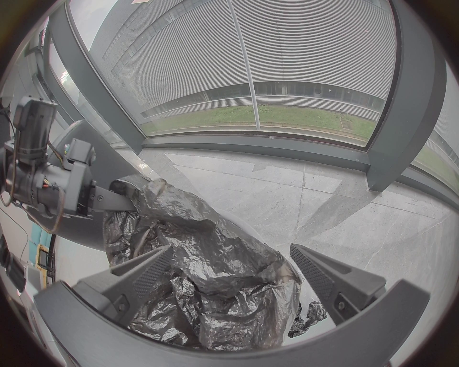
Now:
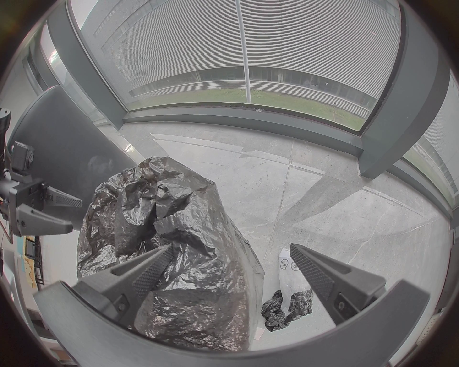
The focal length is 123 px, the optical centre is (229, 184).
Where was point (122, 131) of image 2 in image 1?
[142, 156]
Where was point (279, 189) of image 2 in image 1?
[294, 211]
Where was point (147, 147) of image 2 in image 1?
[169, 174]
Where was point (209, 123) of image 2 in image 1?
[226, 150]
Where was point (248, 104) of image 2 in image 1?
[260, 131]
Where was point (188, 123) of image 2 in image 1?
[206, 150]
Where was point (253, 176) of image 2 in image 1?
[271, 200]
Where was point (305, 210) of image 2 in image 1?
[319, 229]
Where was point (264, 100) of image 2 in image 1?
[275, 127]
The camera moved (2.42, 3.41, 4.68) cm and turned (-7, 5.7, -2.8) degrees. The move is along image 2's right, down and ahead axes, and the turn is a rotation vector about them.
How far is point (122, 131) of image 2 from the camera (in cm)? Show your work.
Same point in image 1: (142, 156)
Lens distortion: too large to triangulate
Depth by eye ≈ 67.4 cm
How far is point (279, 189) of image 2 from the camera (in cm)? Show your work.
Same point in image 1: (294, 211)
Lens distortion: too large to triangulate
Depth by eye ≈ 32.7 cm
